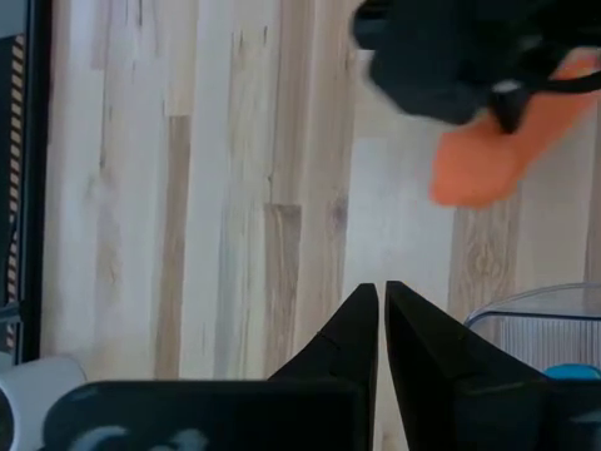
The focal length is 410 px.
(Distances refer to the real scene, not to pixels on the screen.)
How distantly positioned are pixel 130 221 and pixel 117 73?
166 millimetres

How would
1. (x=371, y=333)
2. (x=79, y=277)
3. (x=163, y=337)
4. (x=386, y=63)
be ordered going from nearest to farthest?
(x=371, y=333) < (x=386, y=63) < (x=163, y=337) < (x=79, y=277)

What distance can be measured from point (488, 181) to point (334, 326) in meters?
0.241

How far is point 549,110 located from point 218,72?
297 mm

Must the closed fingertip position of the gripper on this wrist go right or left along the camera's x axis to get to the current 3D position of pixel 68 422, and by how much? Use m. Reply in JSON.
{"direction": "left", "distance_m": 0.042}

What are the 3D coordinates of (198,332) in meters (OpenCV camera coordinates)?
(-0.102, 0.108, 0.420)

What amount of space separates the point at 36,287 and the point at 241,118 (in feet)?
1.155

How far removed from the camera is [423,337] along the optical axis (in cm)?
7.0

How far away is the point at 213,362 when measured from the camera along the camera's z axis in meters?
0.410

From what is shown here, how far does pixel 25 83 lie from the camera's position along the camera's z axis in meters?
0.517

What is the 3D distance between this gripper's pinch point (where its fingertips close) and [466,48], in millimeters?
110

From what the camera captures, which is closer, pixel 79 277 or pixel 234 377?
pixel 234 377

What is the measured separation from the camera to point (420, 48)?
166mm

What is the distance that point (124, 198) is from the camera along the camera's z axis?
18.41 inches

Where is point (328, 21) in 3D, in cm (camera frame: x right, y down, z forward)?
(2.5, -17.6, 35.0)

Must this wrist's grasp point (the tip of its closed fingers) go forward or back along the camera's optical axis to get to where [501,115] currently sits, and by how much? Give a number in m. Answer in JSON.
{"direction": "forward", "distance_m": 0.142}

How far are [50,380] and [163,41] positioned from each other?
0.390 metres

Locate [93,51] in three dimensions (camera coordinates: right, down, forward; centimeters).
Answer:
(-23.6, -19.9, 49.0)

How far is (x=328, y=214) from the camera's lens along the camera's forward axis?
0.351 metres

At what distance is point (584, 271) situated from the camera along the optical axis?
259 mm

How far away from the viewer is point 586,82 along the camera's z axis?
0.174m

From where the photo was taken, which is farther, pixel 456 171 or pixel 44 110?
pixel 44 110

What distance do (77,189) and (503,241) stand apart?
470 millimetres

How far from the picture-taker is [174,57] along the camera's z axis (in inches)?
17.02

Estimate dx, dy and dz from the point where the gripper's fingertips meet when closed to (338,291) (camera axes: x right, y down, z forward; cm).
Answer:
(1.2, 3.6, 23.9)

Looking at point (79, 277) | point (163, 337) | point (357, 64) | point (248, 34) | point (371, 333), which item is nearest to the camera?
point (371, 333)

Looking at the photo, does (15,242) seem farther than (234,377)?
Yes
